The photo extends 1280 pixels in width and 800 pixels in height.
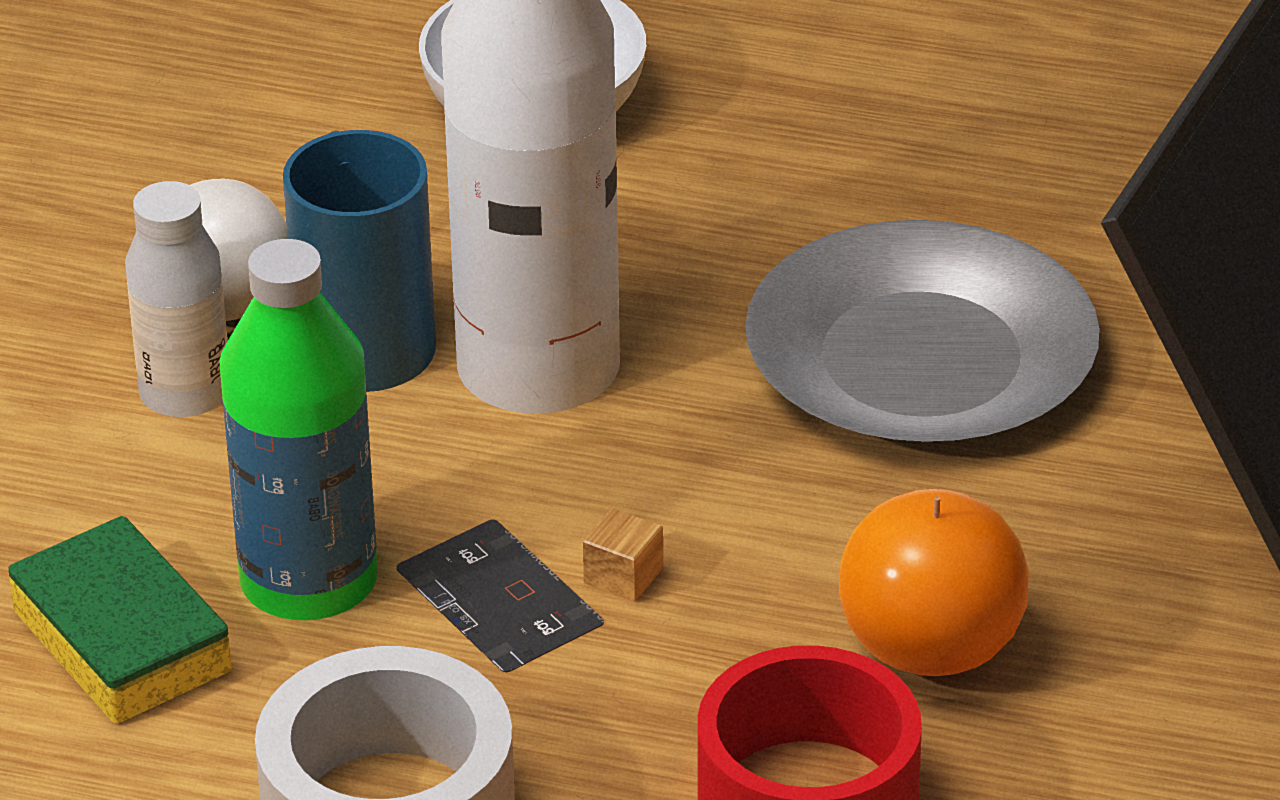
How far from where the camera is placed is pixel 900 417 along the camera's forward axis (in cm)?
206.2

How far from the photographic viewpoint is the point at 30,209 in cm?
220.0

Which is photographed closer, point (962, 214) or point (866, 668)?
point (866, 668)

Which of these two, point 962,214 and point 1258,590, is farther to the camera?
point 962,214

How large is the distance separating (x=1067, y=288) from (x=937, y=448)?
115 mm

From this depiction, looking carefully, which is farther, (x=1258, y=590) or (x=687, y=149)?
(x=687, y=149)

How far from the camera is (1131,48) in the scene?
2.293 m

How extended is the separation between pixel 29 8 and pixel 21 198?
0.162 meters

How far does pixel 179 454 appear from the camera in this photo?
205.7cm

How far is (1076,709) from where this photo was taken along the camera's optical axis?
6.306 feet

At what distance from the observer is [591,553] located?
6.470 ft

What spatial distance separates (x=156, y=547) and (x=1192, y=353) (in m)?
0.466

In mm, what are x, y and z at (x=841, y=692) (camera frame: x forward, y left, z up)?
(1887, -84, -122)

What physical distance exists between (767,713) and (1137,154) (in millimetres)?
457

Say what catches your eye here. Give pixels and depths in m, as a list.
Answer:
- block (623, 554): 1.963 m
- bottle (298, 443): 1.906 m

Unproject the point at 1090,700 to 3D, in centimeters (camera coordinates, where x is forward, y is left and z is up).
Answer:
(192.6, -19.2, -12.8)

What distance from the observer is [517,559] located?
1.998 metres

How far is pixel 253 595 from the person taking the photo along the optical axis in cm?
197.4
